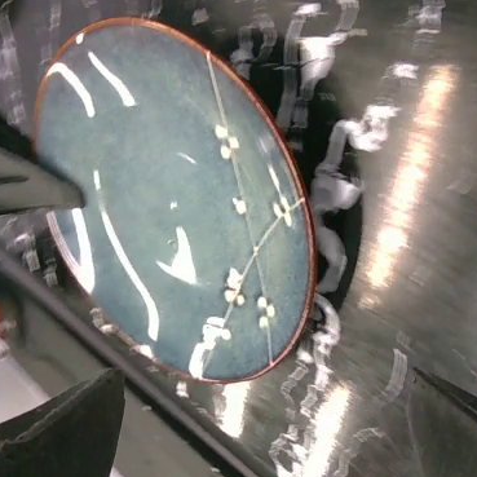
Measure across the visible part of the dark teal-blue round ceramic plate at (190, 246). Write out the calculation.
Physical size ~ 20.3 cm
Edges: (88, 28), (260, 374)
Size in pixels = sqrt((260 - 88)**2 + (374 - 28)**2) = 386 px
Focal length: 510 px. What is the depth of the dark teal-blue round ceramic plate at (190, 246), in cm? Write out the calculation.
Distance = focal length * physical size / size in pixels = 510 * 20.3 / 386 = 26.8 cm
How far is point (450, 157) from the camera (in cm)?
20.7
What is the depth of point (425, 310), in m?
0.236
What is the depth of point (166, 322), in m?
0.325
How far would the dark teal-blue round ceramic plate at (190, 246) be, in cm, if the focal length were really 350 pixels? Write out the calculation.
Distance = focal length * physical size / size in pixels = 350 * 20.3 / 386 = 18.4 cm
